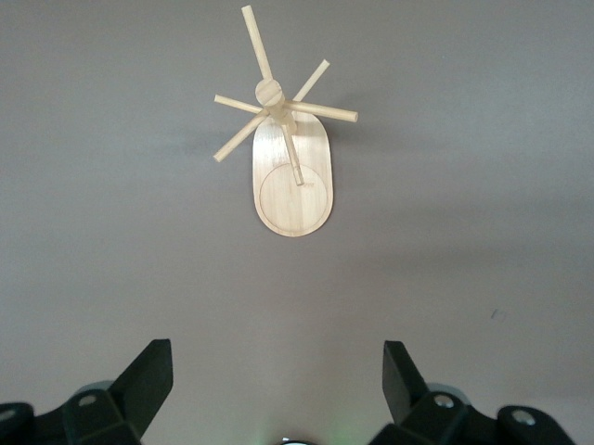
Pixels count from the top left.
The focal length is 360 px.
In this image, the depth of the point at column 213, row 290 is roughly 67 cm.
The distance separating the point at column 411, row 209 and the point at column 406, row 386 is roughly 54 cm.
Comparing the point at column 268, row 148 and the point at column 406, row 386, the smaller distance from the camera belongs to the point at column 406, row 386.
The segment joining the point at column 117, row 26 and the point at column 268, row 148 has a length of 33 cm.
